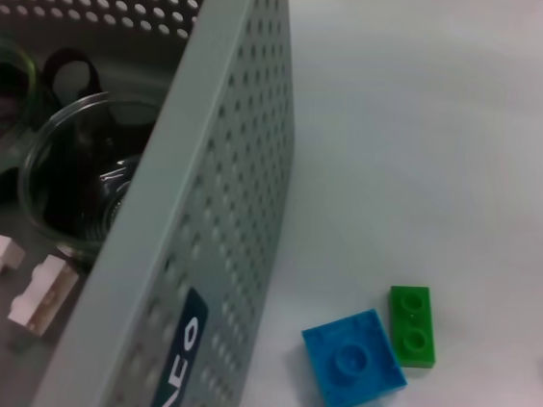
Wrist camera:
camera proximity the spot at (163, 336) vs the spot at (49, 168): The spot at (163, 336).
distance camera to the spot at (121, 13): 28.7 centimeters.
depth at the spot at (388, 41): 31.6 centimeters.
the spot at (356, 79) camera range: 30.6 centimeters.
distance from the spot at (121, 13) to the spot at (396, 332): 19.6 centimeters.
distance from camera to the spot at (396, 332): 23.6 centimeters.
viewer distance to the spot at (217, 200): 14.9 centimeters.
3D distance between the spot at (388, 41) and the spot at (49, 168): 18.5 centimeters.
